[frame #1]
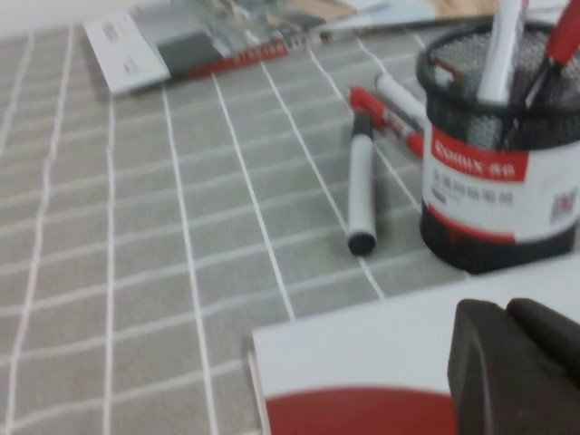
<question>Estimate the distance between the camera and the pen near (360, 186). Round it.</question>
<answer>34 centimetres</answer>
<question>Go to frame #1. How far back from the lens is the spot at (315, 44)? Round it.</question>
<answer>54 centimetres</answer>
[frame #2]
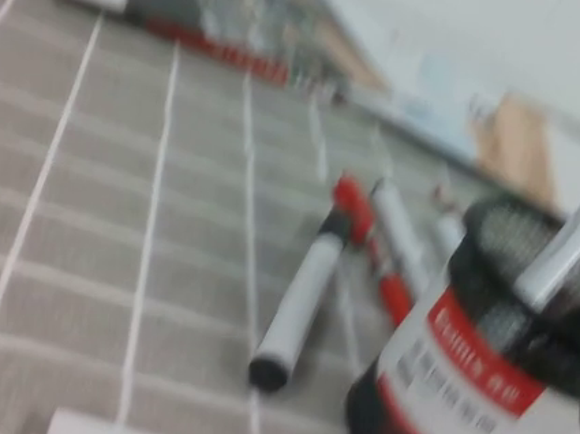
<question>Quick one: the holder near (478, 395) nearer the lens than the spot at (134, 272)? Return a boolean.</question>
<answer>True</answer>
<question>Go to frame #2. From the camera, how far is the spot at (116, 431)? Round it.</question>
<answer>27 centimetres</answer>
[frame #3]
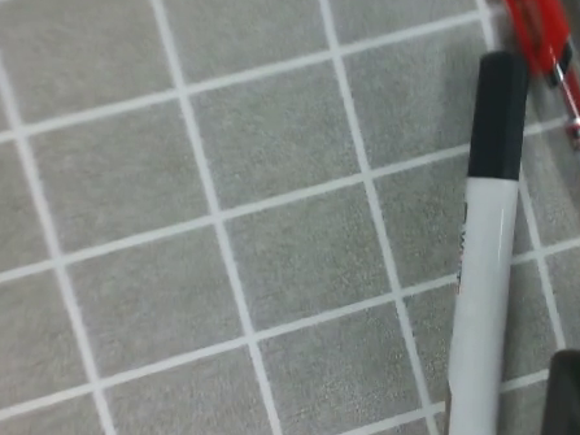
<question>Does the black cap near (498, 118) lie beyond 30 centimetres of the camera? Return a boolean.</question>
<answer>False</answer>
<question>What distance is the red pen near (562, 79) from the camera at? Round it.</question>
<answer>24 centimetres</answer>
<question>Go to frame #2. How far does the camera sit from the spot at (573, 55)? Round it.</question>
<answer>79 centimetres</answer>
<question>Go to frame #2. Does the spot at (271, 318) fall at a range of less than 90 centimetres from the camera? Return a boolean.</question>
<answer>True</answer>
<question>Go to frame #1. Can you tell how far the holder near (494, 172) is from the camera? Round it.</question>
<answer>25 centimetres</answer>
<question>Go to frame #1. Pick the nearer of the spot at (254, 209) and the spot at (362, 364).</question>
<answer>The spot at (362, 364)</answer>
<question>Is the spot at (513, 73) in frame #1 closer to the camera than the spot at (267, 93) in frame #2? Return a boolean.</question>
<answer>True</answer>
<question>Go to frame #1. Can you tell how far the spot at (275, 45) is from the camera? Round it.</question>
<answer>52 centimetres</answer>
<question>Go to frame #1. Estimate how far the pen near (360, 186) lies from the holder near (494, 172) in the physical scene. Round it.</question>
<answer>10 centimetres</answer>
